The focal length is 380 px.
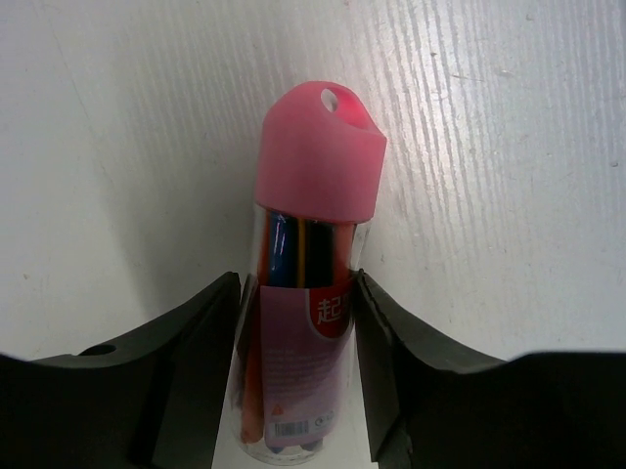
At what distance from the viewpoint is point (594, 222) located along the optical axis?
15.2 centimetres

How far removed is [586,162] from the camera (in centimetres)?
14.6

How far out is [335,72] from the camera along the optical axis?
0.14 meters

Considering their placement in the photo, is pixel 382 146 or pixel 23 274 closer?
pixel 382 146

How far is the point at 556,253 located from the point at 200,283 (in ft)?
0.50

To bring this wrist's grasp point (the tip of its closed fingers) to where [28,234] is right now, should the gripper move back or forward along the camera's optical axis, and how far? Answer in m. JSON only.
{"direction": "forward", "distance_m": 0.019}

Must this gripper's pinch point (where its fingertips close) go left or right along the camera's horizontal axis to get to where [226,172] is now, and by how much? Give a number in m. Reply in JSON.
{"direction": "left", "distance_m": 0.029}

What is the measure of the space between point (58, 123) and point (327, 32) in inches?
4.46

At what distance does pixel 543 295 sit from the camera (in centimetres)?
16.2

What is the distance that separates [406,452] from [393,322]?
30 millimetres

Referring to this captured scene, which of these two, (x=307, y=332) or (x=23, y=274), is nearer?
(x=307, y=332)

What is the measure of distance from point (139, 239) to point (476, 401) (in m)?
0.15

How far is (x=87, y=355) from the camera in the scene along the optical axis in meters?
0.07

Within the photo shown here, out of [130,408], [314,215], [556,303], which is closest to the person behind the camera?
[130,408]

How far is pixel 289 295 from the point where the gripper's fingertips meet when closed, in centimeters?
2.8

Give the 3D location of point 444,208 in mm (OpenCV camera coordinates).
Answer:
(53, -13, 154)

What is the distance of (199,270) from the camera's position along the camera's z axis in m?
0.17

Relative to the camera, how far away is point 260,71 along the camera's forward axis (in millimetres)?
144

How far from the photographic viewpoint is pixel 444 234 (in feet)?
0.52

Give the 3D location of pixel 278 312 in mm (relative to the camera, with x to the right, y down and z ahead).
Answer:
(-11, 23, 123)

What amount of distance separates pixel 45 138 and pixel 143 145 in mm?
42

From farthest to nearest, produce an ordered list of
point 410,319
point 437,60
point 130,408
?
1. point 437,60
2. point 410,319
3. point 130,408

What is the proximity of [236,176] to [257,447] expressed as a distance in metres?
0.10

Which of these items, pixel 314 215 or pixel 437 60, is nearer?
pixel 314 215

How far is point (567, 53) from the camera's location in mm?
136

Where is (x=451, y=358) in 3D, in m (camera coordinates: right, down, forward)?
(0.026, 0.022, 0.072)

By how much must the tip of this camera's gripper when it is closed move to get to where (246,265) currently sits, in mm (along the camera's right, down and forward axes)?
(-22, -6, 16)
